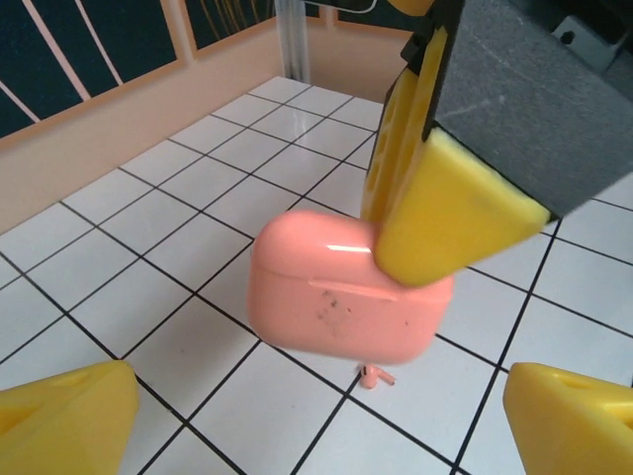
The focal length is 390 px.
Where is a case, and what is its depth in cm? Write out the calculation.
Position in the image: (336, 297)
Edges: (251, 253), (433, 335)
Size in the image = sqrt((433 - 251)**2 + (335 - 253)**2) = 200 px
Actual size ~ 5.8 cm
Depth = focal length * actual size / size in the image = 390 * 5.8 / 200 = 11.3 cm
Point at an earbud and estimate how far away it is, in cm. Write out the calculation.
Position in the image: (377, 375)
Edges: (361, 377), (393, 377)
Size in the image = 393 - 361 = 32 px
Actual size ~ 2.9 cm
Depth = focal length * actual size / size in the image = 390 * 2.9 / 32 = 35.3 cm
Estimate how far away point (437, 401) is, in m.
0.336
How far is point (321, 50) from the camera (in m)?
0.805
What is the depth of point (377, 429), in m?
0.323
